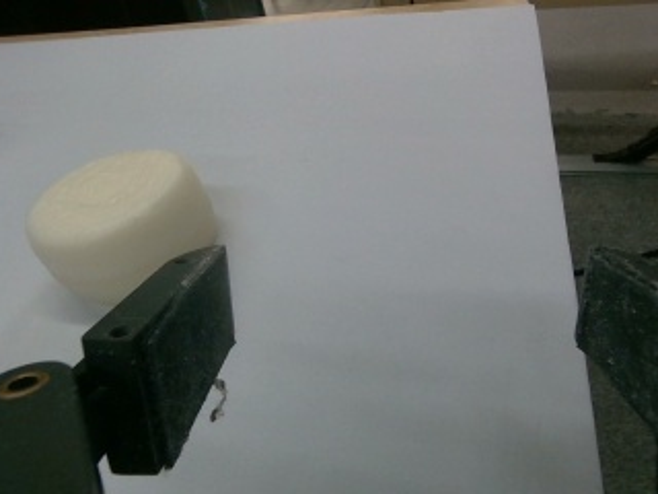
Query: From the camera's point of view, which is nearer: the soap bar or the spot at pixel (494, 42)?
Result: soap bar
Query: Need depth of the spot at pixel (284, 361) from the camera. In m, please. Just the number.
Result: 0.142
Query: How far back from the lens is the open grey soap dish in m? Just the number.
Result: Can't see any open grey soap dish.
